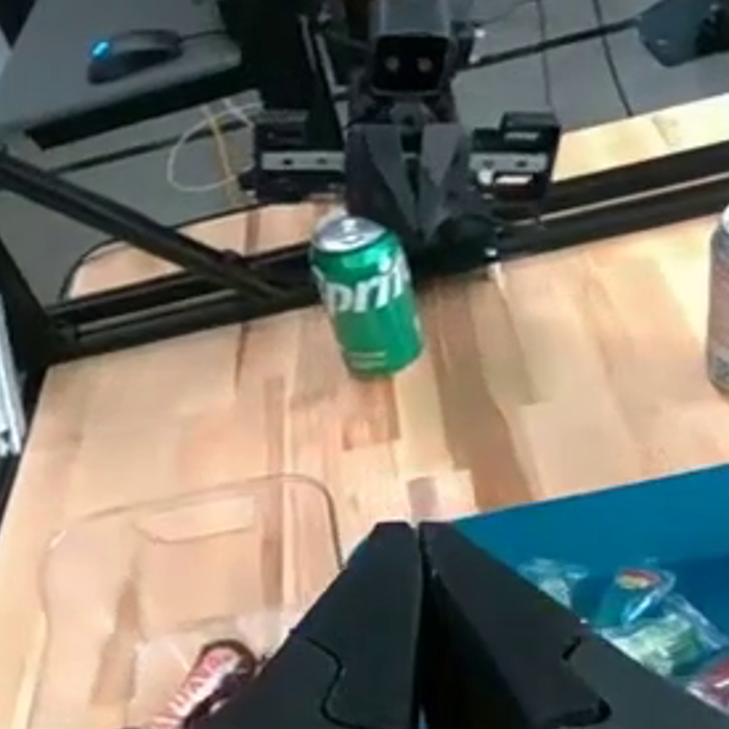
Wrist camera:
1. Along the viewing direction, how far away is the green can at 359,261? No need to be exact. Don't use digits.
Fifty-nine centimetres.
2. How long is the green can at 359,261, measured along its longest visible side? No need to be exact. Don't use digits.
Twelve centimetres.
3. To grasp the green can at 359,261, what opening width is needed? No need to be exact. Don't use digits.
Six centimetres.
